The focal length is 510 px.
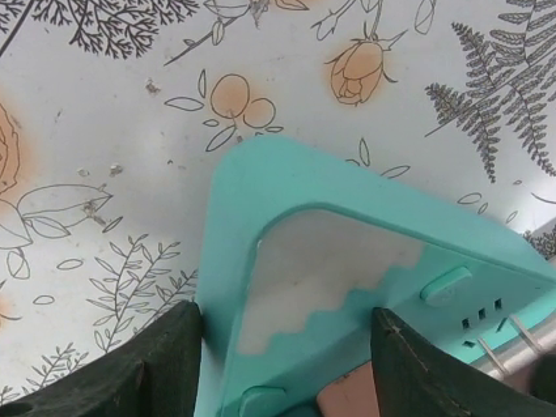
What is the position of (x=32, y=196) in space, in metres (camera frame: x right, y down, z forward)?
(-0.070, -0.003, 0.146)

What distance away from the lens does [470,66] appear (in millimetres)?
167

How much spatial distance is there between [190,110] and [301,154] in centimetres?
3.5

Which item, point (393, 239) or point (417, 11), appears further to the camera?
point (417, 11)

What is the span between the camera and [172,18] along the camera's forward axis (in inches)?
5.38

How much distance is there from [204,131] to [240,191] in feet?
0.110

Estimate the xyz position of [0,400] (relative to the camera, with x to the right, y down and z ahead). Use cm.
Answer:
(-9.7, 6.7, 17.3)

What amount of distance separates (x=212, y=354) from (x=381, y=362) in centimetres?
4.7

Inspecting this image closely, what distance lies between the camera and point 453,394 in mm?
79

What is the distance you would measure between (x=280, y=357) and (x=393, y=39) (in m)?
0.099

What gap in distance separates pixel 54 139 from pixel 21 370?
84 mm

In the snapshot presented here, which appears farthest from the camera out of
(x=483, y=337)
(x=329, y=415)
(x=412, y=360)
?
(x=483, y=337)

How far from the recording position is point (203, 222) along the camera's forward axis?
16.5 cm

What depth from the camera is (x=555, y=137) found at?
18.9 centimetres

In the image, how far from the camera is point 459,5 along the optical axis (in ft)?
0.515

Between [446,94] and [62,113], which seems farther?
[446,94]

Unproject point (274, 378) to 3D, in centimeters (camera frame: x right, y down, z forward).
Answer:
(-0.1, 4.9, 14.5)

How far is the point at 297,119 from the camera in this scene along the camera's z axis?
15.9 cm

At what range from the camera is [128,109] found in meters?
0.143

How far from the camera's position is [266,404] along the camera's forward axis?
0.150 meters

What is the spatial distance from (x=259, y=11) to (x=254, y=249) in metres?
0.068

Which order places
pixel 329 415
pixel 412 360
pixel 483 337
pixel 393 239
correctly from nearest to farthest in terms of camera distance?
pixel 412 360 → pixel 393 239 → pixel 329 415 → pixel 483 337
